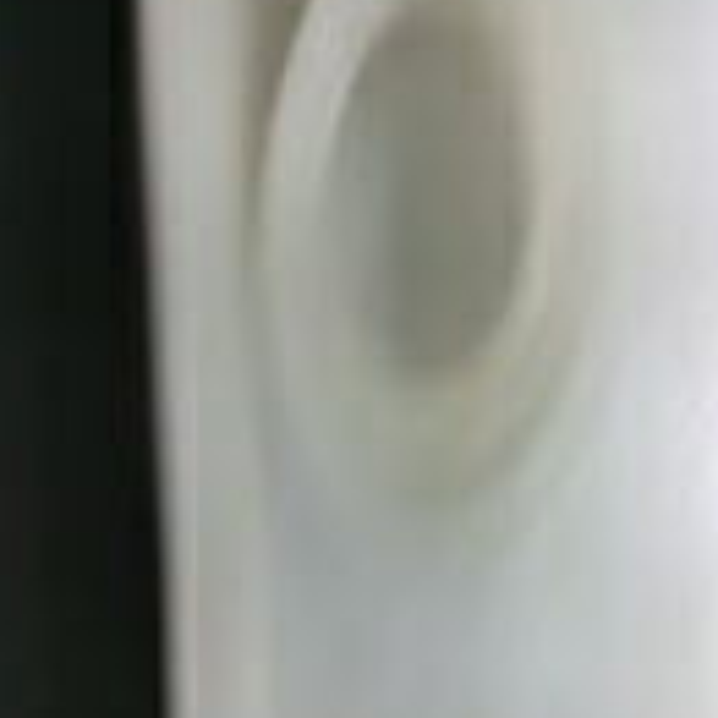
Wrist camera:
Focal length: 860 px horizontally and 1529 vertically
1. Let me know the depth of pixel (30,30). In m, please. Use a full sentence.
From the viewpoint of this photo, pixel (30,30) is 0.101 m away.
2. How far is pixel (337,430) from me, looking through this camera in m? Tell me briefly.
From the lens, pixel (337,430) is about 0.107 m away.
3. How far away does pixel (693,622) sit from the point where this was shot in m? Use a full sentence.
The distance from the camera to pixel (693,622) comes out to 0.110 m.
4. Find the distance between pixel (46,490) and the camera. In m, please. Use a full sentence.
From where the picture was taken, pixel (46,490) is about 0.107 m away.
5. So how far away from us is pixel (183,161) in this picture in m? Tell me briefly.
The depth of pixel (183,161) is 0.103 m.
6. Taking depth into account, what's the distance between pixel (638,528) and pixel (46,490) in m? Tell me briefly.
The distance separating pixel (638,528) and pixel (46,490) is roughly 0.074 m.
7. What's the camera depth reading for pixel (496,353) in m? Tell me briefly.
Pixel (496,353) is at a depth of 0.106 m.
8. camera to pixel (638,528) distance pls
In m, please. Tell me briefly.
The range from the camera to pixel (638,528) is 0.108 m.
